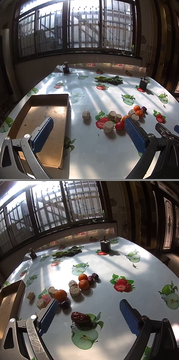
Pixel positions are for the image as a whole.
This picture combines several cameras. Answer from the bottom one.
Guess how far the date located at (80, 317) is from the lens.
Roughly 16.5 cm.
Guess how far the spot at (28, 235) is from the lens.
Roughly 124.8 cm.
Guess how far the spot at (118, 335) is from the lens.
Roughly 13.2 cm.
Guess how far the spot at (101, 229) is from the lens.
Roughly 66.3 cm.
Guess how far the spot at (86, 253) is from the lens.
Roughly 49.1 cm.
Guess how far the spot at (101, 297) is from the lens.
Roughly 22.7 cm.
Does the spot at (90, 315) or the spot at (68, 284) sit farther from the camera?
The spot at (68, 284) is the more distant one.
